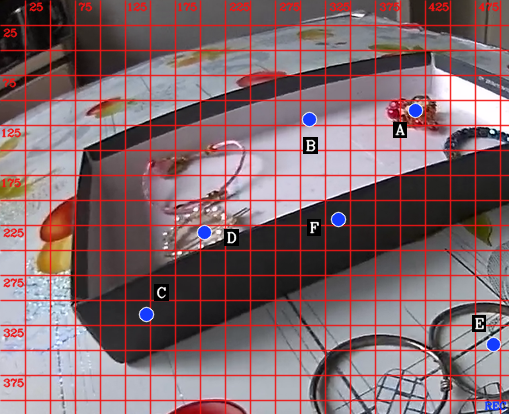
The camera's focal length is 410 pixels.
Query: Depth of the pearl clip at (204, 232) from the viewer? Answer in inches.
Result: About 8.8 in.
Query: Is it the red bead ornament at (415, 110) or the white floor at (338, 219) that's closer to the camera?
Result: The white floor.
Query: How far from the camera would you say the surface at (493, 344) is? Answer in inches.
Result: About 5.2 in.
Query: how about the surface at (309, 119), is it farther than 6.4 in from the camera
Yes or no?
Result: Yes.
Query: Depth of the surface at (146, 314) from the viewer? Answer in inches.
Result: About 6.1 in.
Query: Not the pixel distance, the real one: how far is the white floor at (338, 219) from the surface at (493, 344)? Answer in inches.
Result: About 3.1 in.
